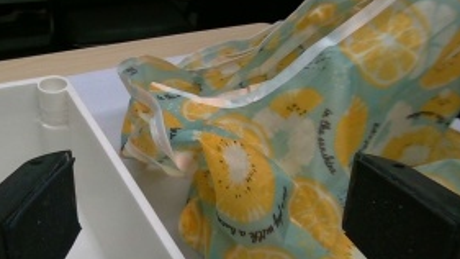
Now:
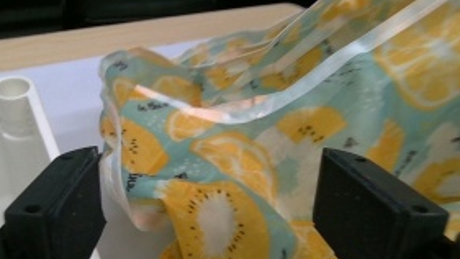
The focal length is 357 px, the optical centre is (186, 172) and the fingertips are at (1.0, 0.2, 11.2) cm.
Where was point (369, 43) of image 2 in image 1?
[335, 38]
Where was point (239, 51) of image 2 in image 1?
[229, 57]
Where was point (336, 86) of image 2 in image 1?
[313, 71]
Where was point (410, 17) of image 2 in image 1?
[364, 17]
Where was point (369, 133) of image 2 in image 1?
[340, 105]
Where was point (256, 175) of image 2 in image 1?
[257, 146]
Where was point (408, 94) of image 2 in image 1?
[367, 74]
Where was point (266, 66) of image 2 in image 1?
[252, 69]
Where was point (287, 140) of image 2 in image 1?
[278, 116]
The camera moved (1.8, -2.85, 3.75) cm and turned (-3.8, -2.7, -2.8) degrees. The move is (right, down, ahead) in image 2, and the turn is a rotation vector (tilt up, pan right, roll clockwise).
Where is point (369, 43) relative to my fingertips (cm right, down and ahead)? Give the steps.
Match in image 1: (335, 38)
Lens distortion: small
With the camera's turn undone = (335, 38) rotated by (3.8, 2.7, 2.8) degrees = (367, 15)
Disparity in y = 15 - 43 = -28 px
Pixels from centre = 15 - 172 = -157 px
Depth = (focal length × move down - pixels from centre × move ahead) / disparity = (357 × (-2.85) - (-157) × 3.75) / (-28) = (-1017.45 - (-588.75)) / (-28) = -428.7 / (-28) = 15.3 cm
Right of the camera = (x - centre x) × depth / focal length = (369 - 186) × 15.3 / 357 = 7.8 cm
Down from the camera = (y - centre y) × depth / focal length = (43 - 172) × 15.3 / 357 = -5.5 cm
Offset = (right, down, depth) - fingertips = (7.8, -5.5, 15.3) - (1.0, 0.2, 11.2) = (6.8, -5.7, 4.1) cm
Is that point where the fingertips would close? no
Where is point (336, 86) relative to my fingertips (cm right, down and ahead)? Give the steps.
Match in image 1: (313, 71)
Lens distortion: small
With the camera's turn undone = (313, 71) rotated by (3.8, 2.7, 2.8) degrees = (341, 50)
Disparity in y = 50 - 86 = -36 px
Pixels from centre = 50 - 172 = -122 px
Depth = (focal length × move down - pixels from centre × move ahead) / disparity = (357 × (-2.85) - (-122) × 3.75) / (-36) = (-1017.45 - (-457.5)) / (-36) = -559.95 / (-36) = 15.6 cm
Right of the camera = (x - centre x) × depth / focal length = (336 - 186) × 15.6 / 357 = 6.6 cm
Down from the camera = (y - centre y) × depth / focal length = (86 - 172) × 15.6 / 357 = -3.8 cm
Offset = (right, down, depth) - fingertips = (6.6, -3.8, 15.6) - (1.0, 0.2, 11.2) = (5.6, -4.0, 4.4) cm
Is that point where the fingertips would close? no
